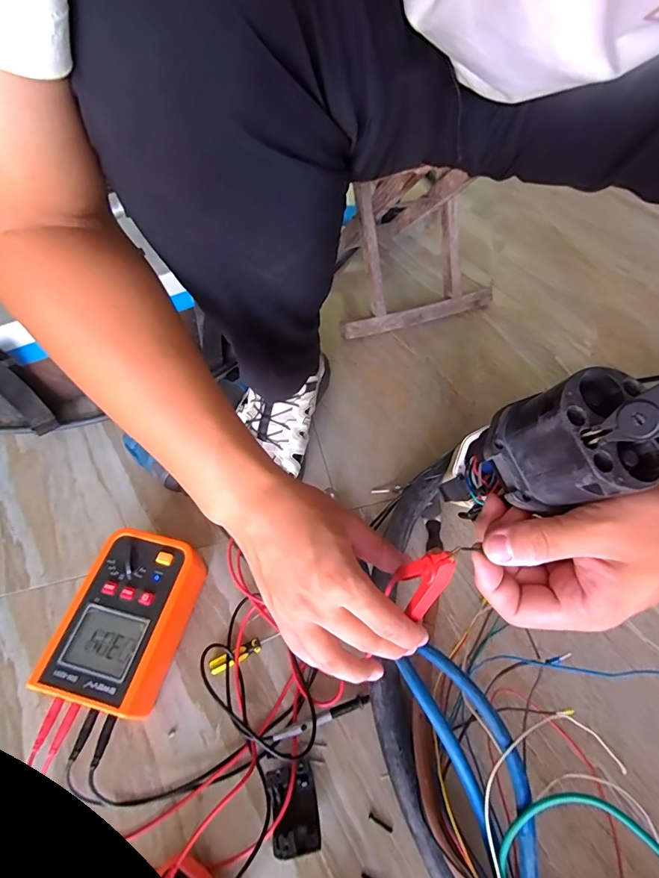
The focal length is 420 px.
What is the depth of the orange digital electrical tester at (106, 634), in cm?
43.1
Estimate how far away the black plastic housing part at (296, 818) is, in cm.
36.1
